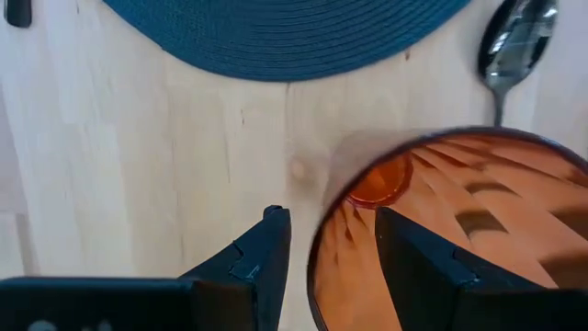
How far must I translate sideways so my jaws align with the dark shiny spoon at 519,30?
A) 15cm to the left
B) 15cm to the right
B

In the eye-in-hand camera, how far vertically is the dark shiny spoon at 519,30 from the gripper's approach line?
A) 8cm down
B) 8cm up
B

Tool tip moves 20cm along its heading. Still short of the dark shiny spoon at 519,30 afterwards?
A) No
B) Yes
A

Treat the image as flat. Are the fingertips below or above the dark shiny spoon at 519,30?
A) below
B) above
A

